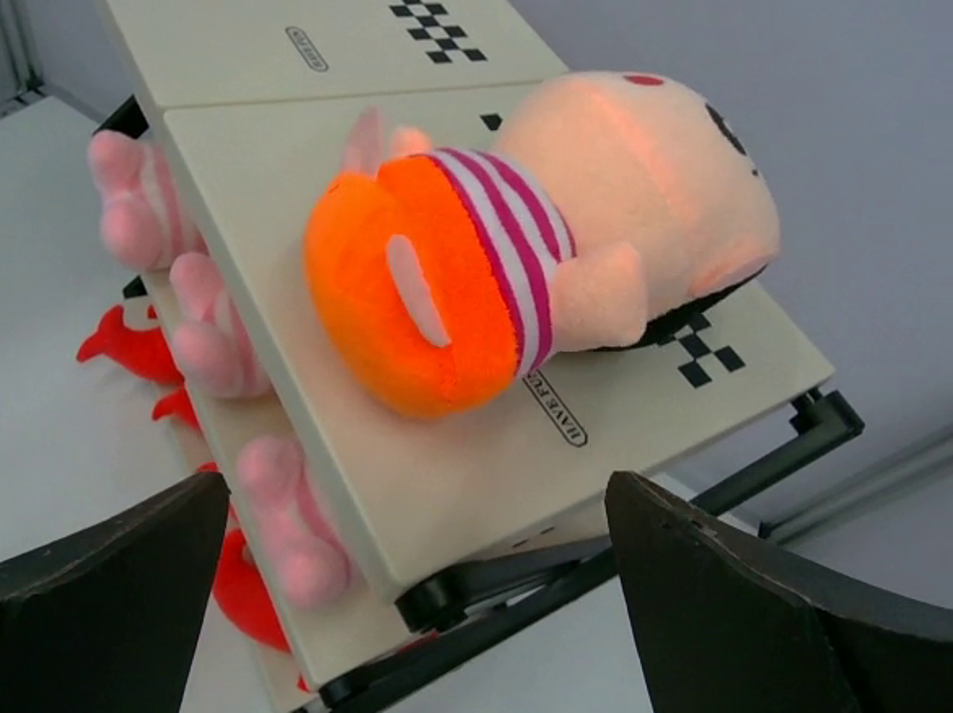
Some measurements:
Question: To put the doll seen at (614, 207) where the pink plush seen at (313, 570) is, should it go right or left in the photo? Return JSON.
Answer: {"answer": "left"}

Question: If the pink plush seen at (313, 570) stays put, does the checkered top board seen at (422, 495) need a nudge closer to the camera or farther from the camera to meet it? Return JSON.
Answer: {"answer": "farther"}

Question: If a person carried the pink plush seen at (313, 570) to the doll seen at (614, 207), would they be moving it farther from the camera or closer to the camera? Return JSON.
Answer: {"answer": "closer"}

Question: Direction in the image for moving the checkered top board seen at (422, 495) to the doll seen at (614, 207)? Answer up or down. Return JSON.
Answer: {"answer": "up"}

Question: Is the pink plush seen at (313, 570) down or up from the doll seen at (614, 207), going by the image? Return JSON.
Answer: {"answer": "down"}

Question: Given that the doll seen at (614, 207) won't move, must the checkered top board seen at (422, 495) go left or right to reach it? Return JSON.
Answer: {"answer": "right"}

